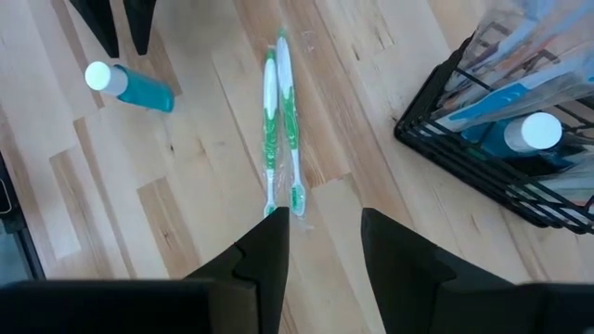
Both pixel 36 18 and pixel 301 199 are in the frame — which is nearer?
pixel 301 199

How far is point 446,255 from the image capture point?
6.8 centimetres

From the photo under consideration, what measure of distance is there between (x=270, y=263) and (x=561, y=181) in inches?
9.53

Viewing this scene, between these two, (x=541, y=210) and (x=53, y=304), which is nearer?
(x=53, y=304)

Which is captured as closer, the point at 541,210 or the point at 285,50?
the point at 541,210

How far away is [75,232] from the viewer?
1.106ft

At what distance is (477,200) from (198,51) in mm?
318

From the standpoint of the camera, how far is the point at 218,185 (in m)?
0.315

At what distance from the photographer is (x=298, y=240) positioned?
0.993 feet

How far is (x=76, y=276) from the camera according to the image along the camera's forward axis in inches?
13.22

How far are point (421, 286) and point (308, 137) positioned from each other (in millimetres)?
247

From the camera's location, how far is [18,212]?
34.2cm

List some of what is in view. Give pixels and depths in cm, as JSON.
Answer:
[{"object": "packaged green toothbrushes", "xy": [280, 131], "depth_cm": 30.4}]

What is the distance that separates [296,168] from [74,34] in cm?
29.8

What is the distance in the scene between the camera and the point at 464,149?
0.222 meters

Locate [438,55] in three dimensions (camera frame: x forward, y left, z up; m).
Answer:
(0.288, -0.135, 0.108)

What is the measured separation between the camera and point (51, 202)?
1.121 feet

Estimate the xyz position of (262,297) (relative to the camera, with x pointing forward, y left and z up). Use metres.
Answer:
(0.064, 0.007, -0.027)
